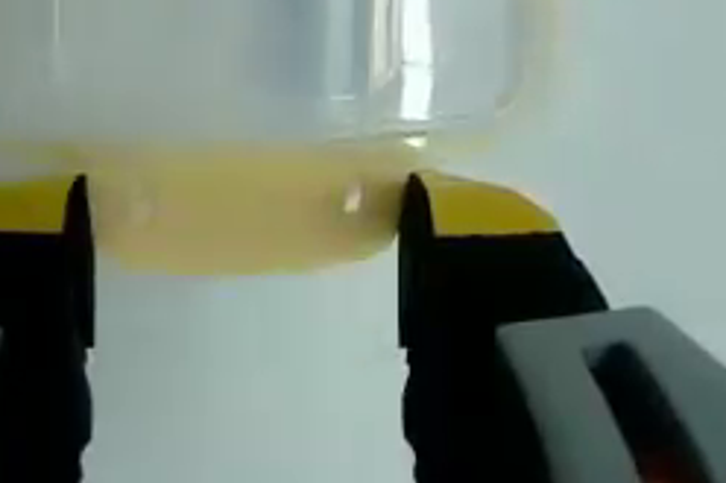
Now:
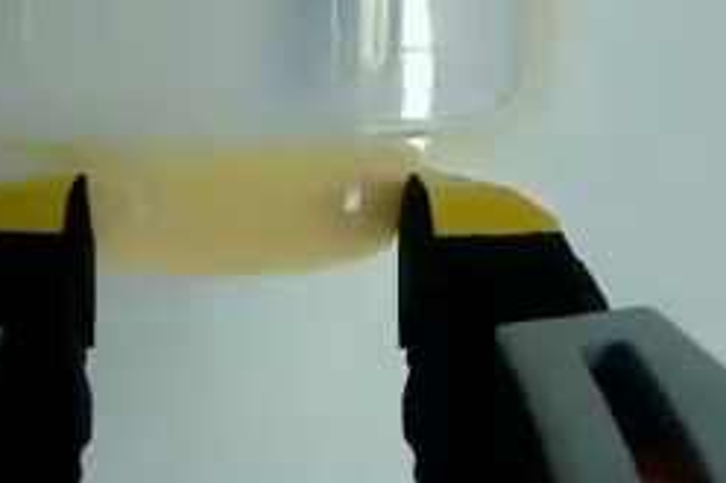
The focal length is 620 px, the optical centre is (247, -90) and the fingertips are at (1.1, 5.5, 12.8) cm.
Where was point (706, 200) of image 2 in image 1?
[709, 213]
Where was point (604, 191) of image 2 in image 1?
[605, 194]
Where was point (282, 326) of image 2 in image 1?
[282, 326]
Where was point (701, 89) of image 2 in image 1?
[702, 104]
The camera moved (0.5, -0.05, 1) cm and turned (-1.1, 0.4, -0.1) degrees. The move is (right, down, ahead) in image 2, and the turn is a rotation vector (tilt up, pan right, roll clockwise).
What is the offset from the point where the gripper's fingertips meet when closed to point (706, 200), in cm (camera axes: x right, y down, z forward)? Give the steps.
In image 1: (709, 213)
Lens distortion: too large to triangulate
Depth by eye ≈ 20.0 cm
Right of the camera ≈ 20.9 cm
Down from the camera ≈ 13.2 cm
From the fingertips = (right, down, depth) - fingertips = (20.9, 13.2, 20.0) - (1.1, 5.5, 12.8) = (19.8, 7.7, 7.2) cm
Between the fingers? no
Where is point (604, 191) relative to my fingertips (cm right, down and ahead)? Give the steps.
In image 1: (605, 194)
Lens distortion: too large to triangulate
Depth by eye ≈ 19.5 cm
Right of the camera ≈ 14.0 cm
Down from the camera ≈ 11.0 cm
From the fingertips = (right, down, depth) - fingertips = (14.0, 11.0, 19.5) - (1.1, 5.5, 12.8) = (12.9, 5.5, 6.7) cm
Between the fingers? no
